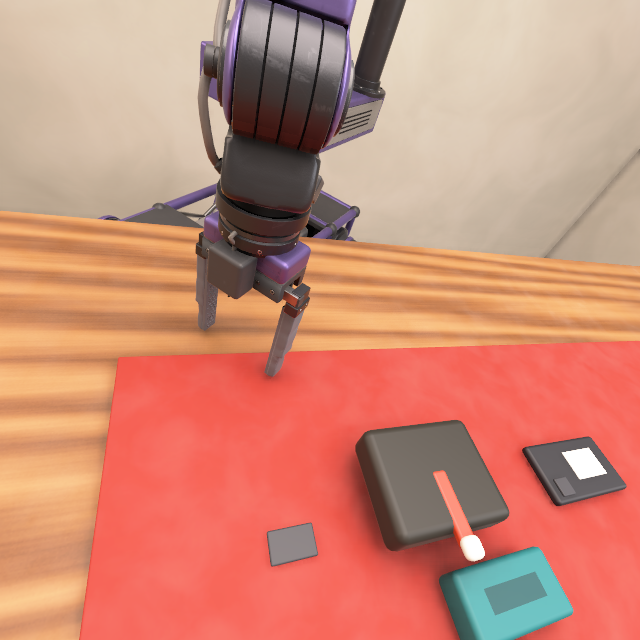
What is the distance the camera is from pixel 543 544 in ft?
1.117

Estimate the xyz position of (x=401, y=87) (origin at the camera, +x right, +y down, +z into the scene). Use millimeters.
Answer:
(329, -939, 1459)

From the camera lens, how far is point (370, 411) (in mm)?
390

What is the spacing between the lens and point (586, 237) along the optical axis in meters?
2.260

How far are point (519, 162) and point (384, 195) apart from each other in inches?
28.88

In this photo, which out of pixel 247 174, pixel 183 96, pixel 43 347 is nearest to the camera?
pixel 247 174

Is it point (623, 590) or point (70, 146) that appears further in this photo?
point (70, 146)

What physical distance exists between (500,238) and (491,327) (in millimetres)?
1983

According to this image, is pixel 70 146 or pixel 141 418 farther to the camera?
pixel 70 146

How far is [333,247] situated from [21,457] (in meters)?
0.466

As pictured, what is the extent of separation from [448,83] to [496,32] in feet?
0.730

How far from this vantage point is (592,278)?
2.588 ft

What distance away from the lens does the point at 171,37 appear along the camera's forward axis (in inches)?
46.26

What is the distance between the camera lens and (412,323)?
0.520 meters

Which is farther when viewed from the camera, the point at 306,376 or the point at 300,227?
the point at 306,376

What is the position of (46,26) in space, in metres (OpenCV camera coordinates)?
(-0.823, -0.883, 1.088)

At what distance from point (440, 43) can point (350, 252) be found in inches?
50.48

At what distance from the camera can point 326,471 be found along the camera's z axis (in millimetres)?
332

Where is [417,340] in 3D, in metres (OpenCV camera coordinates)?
(0.134, 0.028, 0.498)

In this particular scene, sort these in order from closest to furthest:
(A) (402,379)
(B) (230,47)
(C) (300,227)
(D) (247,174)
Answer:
(B) (230,47) < (D) (247,174) < (C) (300,227) < (A) (402,379)

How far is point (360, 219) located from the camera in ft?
6.238

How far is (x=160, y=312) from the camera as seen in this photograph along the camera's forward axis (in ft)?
1.355

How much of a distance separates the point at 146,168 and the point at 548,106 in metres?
1.813
